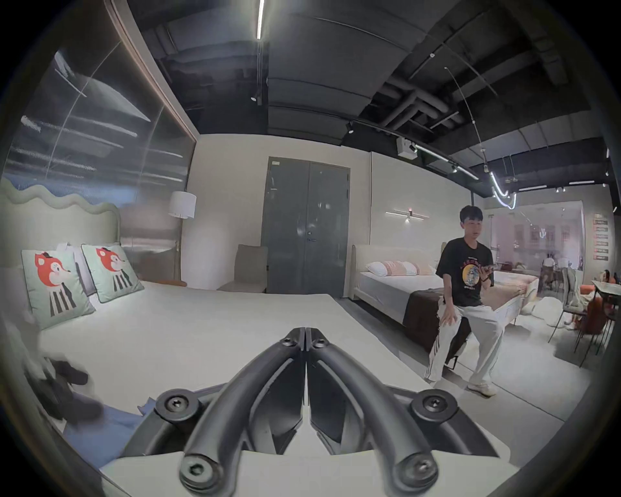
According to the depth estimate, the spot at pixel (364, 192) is 10.4ft from the camera.
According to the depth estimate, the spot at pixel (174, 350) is 1.5ft from the camera.
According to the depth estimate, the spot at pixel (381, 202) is 10.5ft from the camera.
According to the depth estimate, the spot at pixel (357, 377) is 0.2ft from the camera.
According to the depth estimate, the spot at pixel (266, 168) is 9.2ft from the camera.
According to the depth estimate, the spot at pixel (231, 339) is 2.0ft from the camera.
